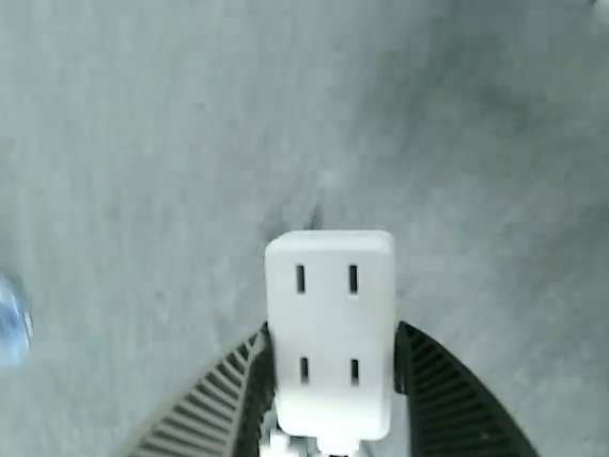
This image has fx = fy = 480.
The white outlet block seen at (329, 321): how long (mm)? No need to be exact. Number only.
59
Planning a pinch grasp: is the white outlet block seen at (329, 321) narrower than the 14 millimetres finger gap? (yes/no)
no
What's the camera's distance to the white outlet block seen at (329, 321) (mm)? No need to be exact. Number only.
119
